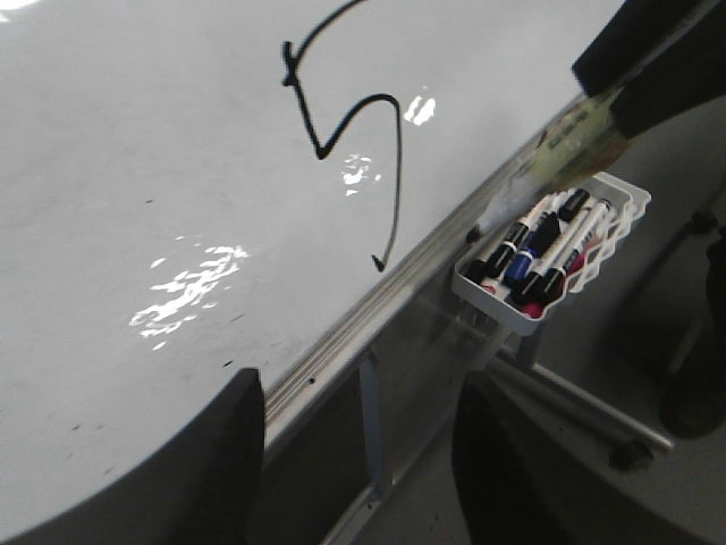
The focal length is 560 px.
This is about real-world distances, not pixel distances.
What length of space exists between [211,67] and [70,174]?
7.2 centimetres

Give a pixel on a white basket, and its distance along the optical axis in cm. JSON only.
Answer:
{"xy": [483, 291], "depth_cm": 46.1}

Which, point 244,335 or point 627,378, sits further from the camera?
point 627,378

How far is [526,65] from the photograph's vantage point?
35.4cm

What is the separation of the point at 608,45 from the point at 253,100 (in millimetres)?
142

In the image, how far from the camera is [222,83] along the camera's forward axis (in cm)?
23.7

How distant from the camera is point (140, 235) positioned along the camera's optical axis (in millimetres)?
213

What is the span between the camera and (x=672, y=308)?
4.274ft

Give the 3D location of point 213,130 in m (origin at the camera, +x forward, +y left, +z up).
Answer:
(0.233, 0.062, 0.050)

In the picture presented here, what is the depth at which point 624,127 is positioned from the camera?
20.1 centimetres

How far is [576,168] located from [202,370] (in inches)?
6.50

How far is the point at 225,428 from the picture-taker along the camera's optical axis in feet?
0.28

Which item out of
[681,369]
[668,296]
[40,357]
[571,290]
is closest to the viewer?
[40,357]

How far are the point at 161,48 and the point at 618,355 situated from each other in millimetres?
1223

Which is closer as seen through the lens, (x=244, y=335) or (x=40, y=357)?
(x=40, y=357)

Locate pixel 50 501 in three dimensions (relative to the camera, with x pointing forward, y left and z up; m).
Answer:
(0.188, 0.104, -0.084)

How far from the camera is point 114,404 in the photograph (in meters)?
0.20

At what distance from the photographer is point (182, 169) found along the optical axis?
224mm

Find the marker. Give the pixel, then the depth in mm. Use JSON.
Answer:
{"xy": [580, 132], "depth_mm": 210}
